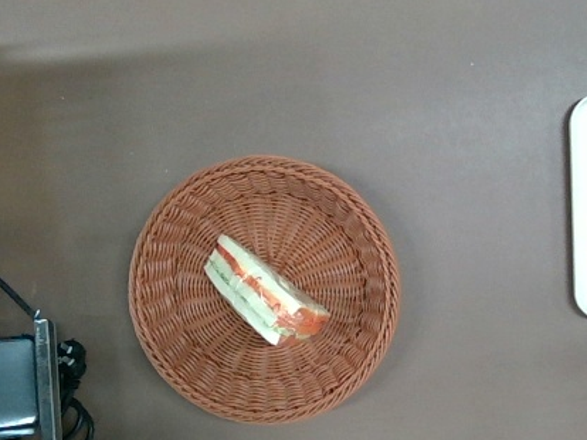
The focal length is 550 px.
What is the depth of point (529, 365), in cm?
67.8
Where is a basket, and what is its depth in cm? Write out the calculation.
Location: (299, 217)
Edges: (129, 290), (399, 290)
Apparent span = 399 - 129 = 270 px
Actual span ≈ 29.0 cm
Depth = focal length * actual span / apparent span = 550 * 29.0 / 270 = 59.1 cm
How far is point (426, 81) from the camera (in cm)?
63.4
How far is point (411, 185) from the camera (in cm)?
64.6
